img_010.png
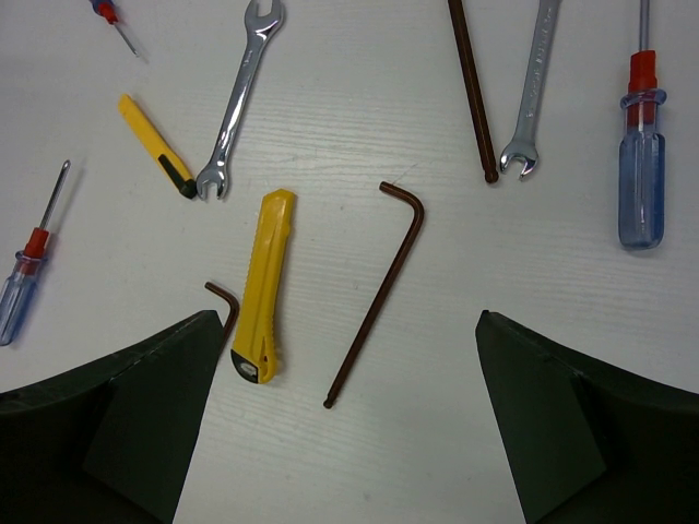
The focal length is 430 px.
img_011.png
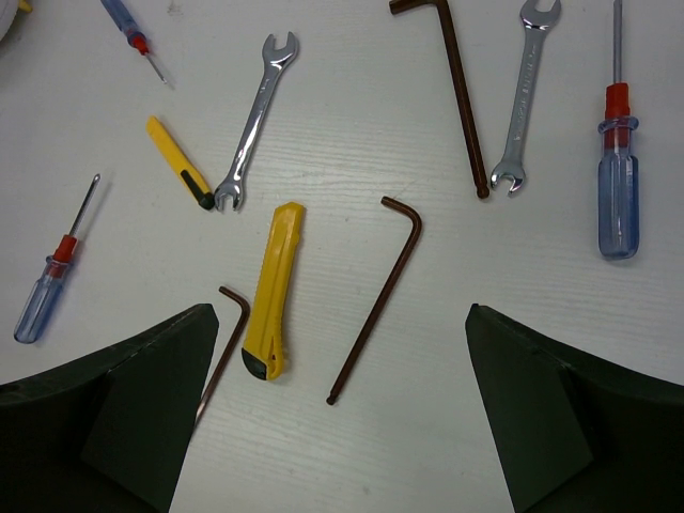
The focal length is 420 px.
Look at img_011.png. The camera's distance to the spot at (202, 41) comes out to 35.6 cm.
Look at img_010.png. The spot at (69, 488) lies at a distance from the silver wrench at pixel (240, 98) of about 27.6 cm.
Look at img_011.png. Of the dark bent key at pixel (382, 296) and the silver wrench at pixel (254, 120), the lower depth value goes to the dark bent key.
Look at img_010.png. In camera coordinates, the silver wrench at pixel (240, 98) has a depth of 30.0 cm.
